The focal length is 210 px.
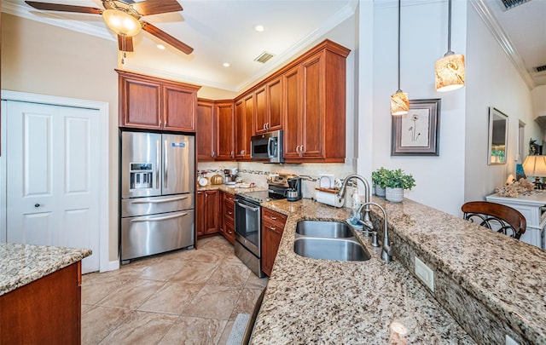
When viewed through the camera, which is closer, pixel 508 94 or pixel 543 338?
pixel 543 338

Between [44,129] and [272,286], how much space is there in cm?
321

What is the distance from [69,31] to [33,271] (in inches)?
117

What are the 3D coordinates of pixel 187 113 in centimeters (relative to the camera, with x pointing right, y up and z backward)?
(-136, 93, -337)

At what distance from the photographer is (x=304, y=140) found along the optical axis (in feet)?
8.05

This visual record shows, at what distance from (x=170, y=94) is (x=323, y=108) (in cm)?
238

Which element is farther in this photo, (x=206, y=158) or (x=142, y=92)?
(x=206, y=158)

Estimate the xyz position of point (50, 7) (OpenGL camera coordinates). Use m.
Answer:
(-1.92, 1.43, -1.83)

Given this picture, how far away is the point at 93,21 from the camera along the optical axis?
2.54 m

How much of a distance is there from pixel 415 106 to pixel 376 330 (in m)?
2.42

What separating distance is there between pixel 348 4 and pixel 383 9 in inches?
16.7

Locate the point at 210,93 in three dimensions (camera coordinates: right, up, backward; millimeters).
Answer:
(-1339, 1695, -4535)

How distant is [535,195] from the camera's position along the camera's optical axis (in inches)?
112

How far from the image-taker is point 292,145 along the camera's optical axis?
2.63 m

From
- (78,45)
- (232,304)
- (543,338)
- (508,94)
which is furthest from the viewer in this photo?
(508,94)

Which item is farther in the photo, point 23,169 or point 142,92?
point 142,92

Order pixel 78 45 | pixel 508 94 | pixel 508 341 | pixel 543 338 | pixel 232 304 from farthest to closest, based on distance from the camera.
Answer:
pixel 508 94
pixel 78 45
pixel 232 304
pixel 508 341
pixel 543 338

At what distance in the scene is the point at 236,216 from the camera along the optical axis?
10.5 ft

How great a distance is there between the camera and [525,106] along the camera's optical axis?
438 cm

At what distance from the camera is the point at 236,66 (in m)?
3.76

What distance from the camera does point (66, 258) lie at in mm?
1116

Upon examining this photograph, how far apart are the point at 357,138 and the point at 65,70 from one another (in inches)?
137

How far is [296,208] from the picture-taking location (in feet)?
7.50
